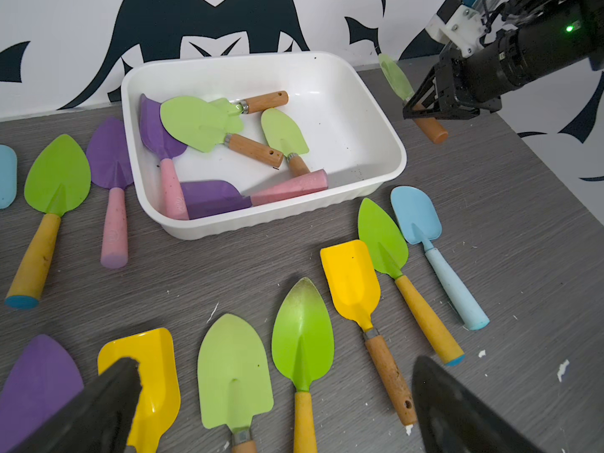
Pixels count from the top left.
Query: In this picture, how far from the camera is the pale blue shovel near 416,215? Roughly is fine.
Result: About 0.43 metres.
Query: Is it the pink shovel handle near 116,243 or the lime green shovel near 231,366 that's closer to the gripper fingers?
Result: The lime green shovel.
Query: Tell me the sideways distance I'd have to cover to line up with the pale blue shovel near 416,215. Roughly is fine.
Result: Right 0.22 metres.
